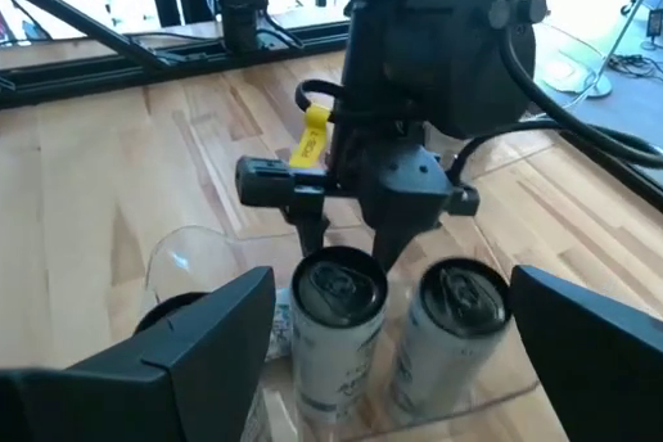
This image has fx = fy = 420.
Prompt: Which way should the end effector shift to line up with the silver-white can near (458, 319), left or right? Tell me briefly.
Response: Hmm, right.

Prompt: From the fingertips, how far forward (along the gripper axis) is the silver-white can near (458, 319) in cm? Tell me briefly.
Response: Something like 10.4 cm.

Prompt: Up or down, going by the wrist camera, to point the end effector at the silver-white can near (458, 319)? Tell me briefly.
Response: Down, in the image.

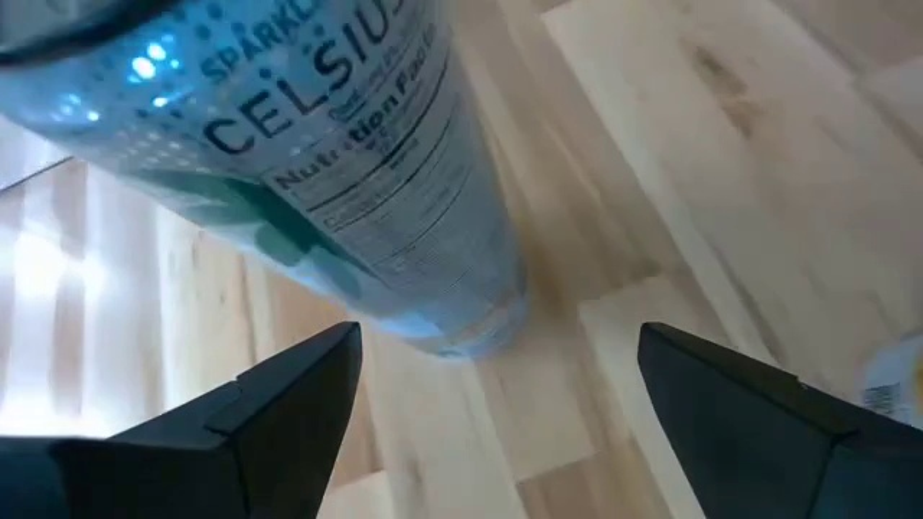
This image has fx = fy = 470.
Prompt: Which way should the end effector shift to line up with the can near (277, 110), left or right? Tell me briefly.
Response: Hmm, left.

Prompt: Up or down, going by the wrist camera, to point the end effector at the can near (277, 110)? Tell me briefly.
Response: Up, in the image.

